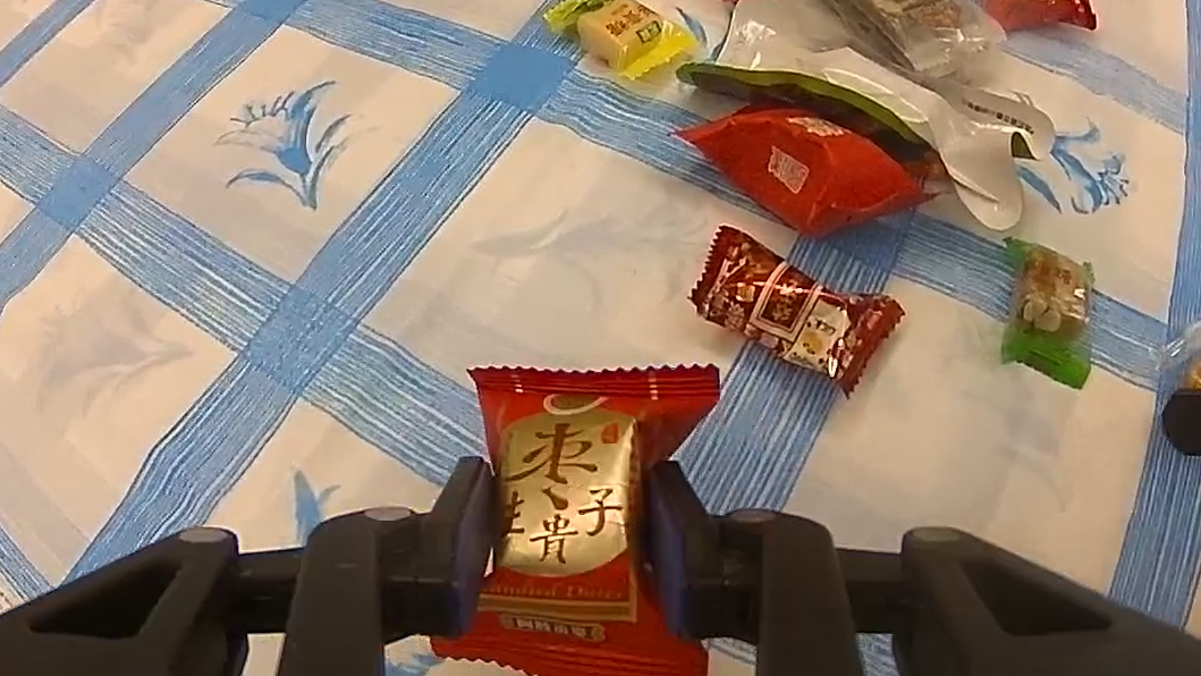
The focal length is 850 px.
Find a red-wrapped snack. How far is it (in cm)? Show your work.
Position in the image: (747, 288)
Edge pixels: (708, 260), (875, 349)
Span in the image = √((875 - 708)² + (349 - 260)²) = 189 px
Real span ≈ 4.9 cm
Distance from the camera = focal length · real span / span in the image = 850 · 4.9 / 189 = 22.0 cm
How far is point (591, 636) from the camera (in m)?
0.137
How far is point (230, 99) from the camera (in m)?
0.287
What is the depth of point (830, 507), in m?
0.192
